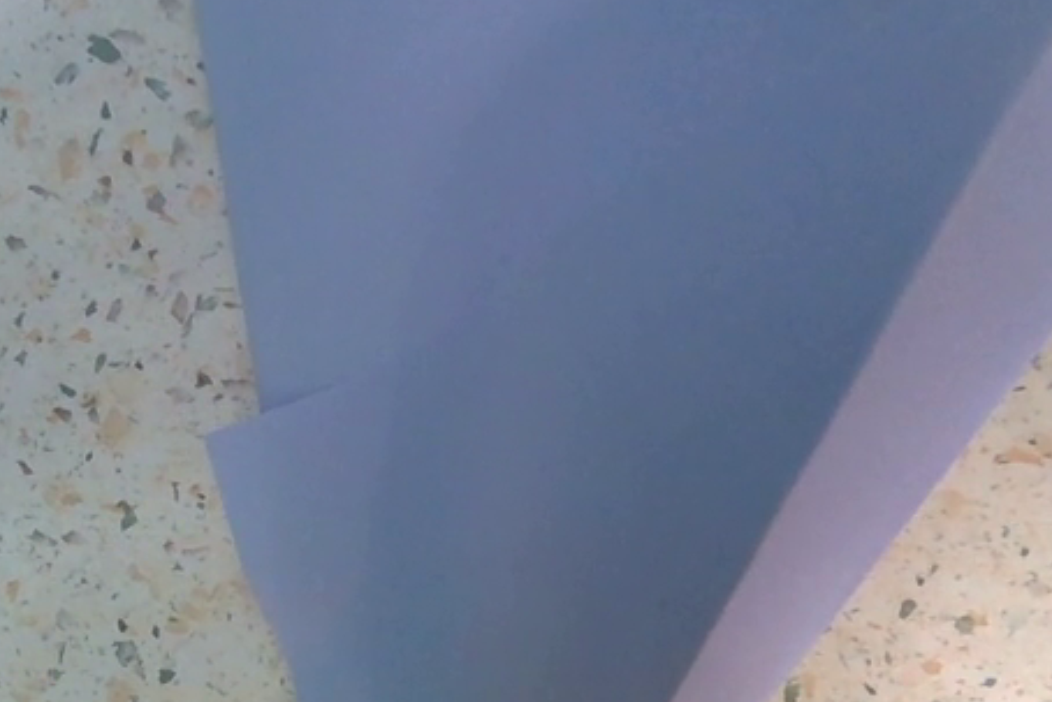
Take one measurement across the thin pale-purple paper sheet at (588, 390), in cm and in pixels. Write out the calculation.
Actual size ≈ 7.6 cm
Edges: (234, 208), (786, 493)
Size in pixels = √((786 − 234)² + (493 − 208)²) = 621 px
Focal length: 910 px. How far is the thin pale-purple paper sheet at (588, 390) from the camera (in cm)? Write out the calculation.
Distance from the camera = focal length × actual size ÷ size in pixels = 910 × 7.6 ÷ 621 = 11.1 cm
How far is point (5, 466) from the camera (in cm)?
11.9
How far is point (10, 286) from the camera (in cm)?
11.9
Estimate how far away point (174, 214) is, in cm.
11.6
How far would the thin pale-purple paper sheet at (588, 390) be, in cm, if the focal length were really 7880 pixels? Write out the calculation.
Distance from the camera = focal length × actual size ÷ size in pixels = 7880 × 7.6 ÷ 621 = 96.4 cm
